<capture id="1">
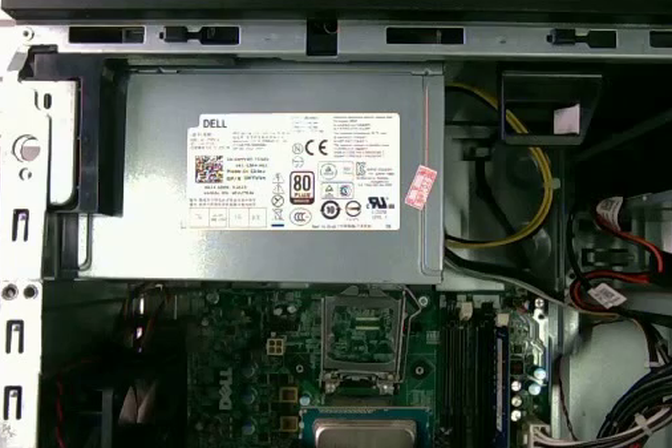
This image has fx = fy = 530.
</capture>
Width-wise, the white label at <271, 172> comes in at 0.04 m.
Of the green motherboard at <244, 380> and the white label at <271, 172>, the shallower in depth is the white label.
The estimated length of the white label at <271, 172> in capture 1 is 0.08 m.
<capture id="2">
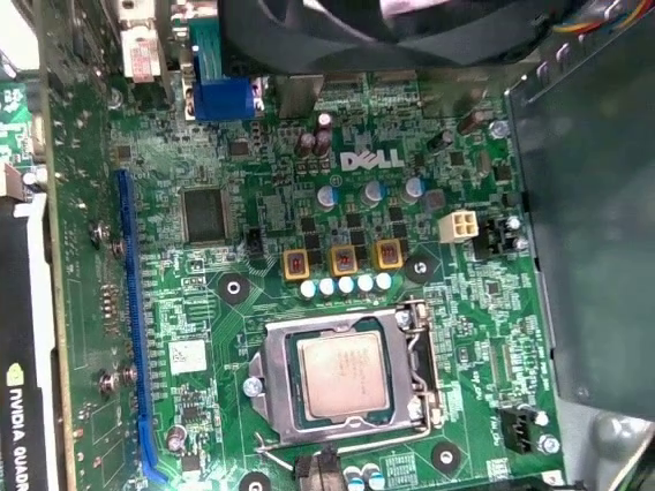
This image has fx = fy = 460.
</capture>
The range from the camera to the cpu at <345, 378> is 0.17 m.
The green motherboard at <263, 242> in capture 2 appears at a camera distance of 0.18 m.
